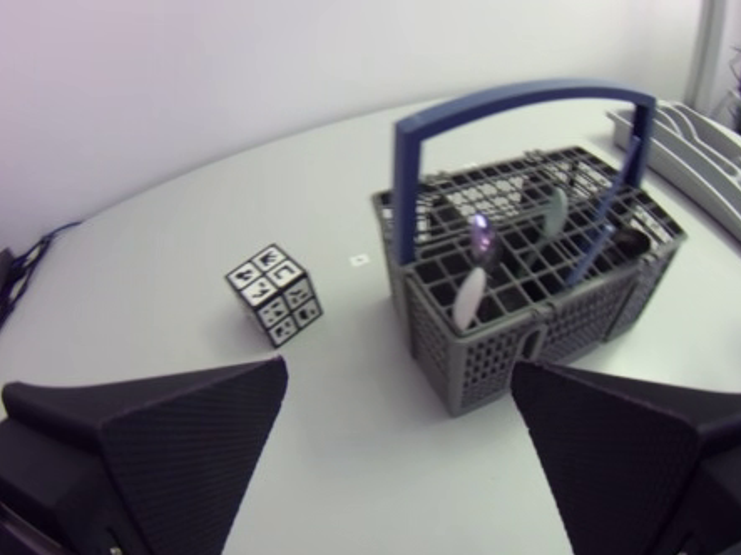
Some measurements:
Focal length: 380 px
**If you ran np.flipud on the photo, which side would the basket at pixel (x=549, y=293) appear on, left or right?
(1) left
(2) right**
2

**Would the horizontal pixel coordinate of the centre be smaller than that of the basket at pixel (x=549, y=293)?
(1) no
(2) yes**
2

